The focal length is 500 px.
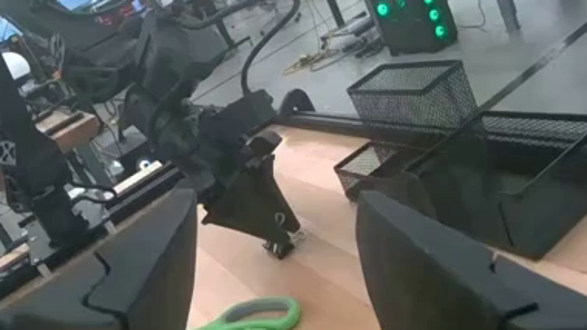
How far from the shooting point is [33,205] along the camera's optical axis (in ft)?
2.189

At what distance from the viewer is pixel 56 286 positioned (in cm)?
6.2

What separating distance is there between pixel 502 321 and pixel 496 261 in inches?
0.61

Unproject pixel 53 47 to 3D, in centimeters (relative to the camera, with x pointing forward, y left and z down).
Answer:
(48.5, 24.6, -12.1)

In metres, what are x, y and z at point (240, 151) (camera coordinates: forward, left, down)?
(0.482, 0.052, -0.013)

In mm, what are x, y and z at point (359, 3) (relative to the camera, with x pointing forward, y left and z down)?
(4209, -538, -1348)

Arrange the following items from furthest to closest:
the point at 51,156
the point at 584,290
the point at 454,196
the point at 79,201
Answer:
the point at 79,201 > the point at 51,156 > the point at 454,196 > the point at 584,290

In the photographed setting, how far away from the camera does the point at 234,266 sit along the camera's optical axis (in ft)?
1.646

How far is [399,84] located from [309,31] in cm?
419.2

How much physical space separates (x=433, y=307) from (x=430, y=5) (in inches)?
143.18

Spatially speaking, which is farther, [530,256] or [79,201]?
[79,201]

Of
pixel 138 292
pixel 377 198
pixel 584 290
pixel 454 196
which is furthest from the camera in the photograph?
pixel 454 196

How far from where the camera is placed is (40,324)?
35 millimetres

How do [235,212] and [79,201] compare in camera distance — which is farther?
[79,201]

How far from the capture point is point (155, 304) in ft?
0.225

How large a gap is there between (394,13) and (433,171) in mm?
3455

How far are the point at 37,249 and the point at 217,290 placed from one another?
1.254 feet

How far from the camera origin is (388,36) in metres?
3.800

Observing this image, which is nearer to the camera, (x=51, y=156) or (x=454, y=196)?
(x=454, y=196)

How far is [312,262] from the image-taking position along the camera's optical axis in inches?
17.74

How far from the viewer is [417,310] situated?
0.085m

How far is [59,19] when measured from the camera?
0.490 meters

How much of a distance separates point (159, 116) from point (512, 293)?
1.417 feet
